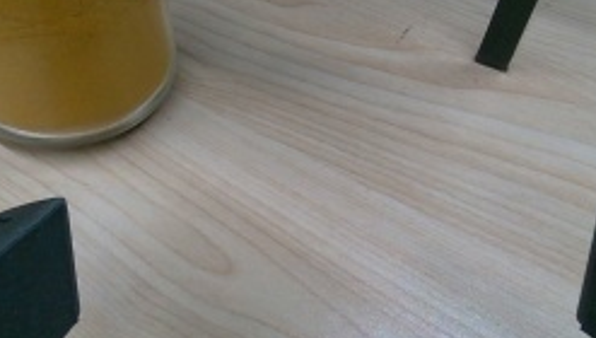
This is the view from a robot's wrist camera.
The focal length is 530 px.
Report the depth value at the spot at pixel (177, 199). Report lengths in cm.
Looks like 12.6 cm.

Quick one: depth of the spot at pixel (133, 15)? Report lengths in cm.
12.0 cm or so.

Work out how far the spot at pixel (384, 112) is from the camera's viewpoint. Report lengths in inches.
That's 6.1 in.

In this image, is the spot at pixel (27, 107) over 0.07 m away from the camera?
yes

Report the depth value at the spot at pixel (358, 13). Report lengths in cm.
The camera is 18.7 cm from the spot at pixel (358, 13).

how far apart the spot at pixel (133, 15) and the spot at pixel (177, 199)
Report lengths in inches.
I'd say 1.7 in.

